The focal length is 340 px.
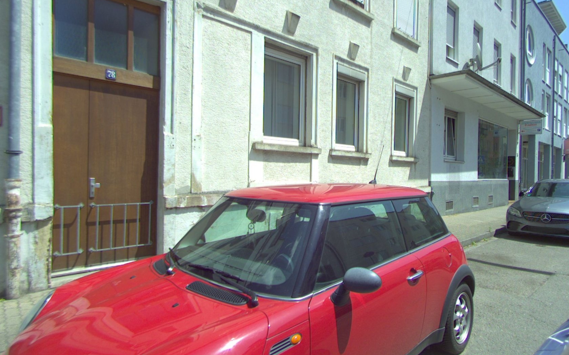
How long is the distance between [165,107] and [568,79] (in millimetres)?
30989

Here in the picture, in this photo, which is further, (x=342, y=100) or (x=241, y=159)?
(x=342, y=100)

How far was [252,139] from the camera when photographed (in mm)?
5840

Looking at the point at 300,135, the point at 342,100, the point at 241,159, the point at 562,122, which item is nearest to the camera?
the point at 241,159

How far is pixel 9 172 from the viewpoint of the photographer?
11.9 feet

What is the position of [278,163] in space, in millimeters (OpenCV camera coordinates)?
(-105, -256, 6221)

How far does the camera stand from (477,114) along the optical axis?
1240 centimetres

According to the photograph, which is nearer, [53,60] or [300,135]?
[53,60]

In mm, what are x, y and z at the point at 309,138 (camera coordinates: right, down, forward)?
(503, -772, 6840)

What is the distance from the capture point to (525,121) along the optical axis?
16067mm

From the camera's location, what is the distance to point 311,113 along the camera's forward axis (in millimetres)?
6786

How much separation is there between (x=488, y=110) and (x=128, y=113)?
13.4m

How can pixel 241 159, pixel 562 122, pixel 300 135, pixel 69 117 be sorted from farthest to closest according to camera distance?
pixel 562 122 > pixel 300 135 > pixel 241 159 > pixel 69 117

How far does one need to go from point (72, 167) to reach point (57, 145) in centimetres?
30

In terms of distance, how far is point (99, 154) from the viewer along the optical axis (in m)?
4.43

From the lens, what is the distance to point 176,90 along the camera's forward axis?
485cm

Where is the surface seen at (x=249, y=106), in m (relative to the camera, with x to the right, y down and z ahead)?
(-0.61, -1.17, 5.79)

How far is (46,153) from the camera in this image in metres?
3.88

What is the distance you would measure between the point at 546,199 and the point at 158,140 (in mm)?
8753

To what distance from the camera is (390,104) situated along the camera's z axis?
8.62 meters

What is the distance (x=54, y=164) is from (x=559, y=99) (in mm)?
29380

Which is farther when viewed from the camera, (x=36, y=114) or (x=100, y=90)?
(x=100, y=90)

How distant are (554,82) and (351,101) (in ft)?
69.6
